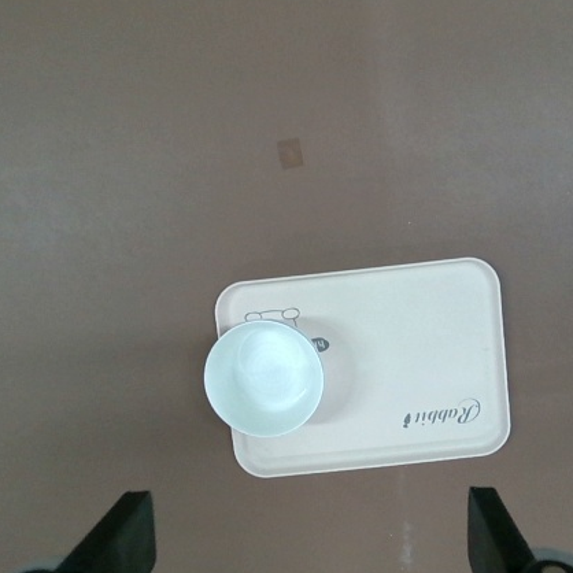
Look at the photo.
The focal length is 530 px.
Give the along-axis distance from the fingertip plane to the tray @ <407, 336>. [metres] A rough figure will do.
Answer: Roughly 0.41 metres
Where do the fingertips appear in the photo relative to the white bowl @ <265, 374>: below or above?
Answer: Below
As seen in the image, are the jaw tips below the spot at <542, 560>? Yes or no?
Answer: No
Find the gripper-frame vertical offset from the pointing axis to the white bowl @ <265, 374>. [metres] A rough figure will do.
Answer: Down by 0.06 metres
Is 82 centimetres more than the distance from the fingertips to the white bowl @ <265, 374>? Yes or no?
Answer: Yes
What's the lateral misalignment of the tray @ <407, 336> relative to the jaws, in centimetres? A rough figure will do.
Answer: Right by 8 centimetres
